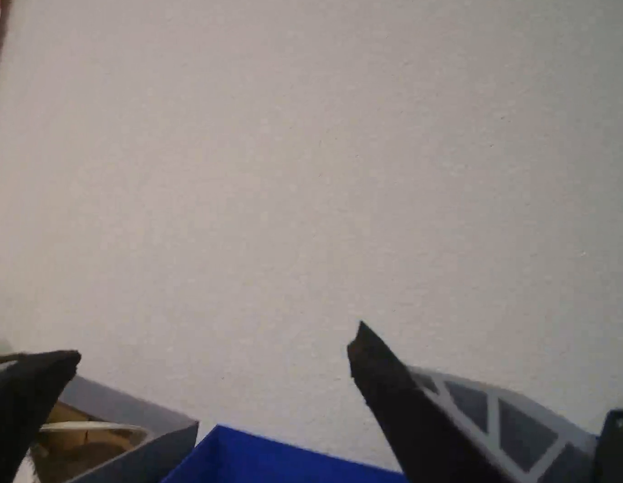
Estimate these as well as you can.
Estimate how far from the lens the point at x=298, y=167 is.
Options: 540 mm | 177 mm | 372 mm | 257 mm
372 mm

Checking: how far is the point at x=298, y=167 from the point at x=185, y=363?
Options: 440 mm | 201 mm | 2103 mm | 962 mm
201 mm

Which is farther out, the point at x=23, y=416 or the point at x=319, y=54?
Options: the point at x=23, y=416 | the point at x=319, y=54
the point at x=319, y=54

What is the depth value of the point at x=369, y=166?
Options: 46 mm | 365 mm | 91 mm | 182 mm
365 mm

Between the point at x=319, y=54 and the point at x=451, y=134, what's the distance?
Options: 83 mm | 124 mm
124 mm

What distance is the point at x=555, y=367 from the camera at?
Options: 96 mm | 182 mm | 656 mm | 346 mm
346 mm

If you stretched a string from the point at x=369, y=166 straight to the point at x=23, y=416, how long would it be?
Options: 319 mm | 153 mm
319 mm

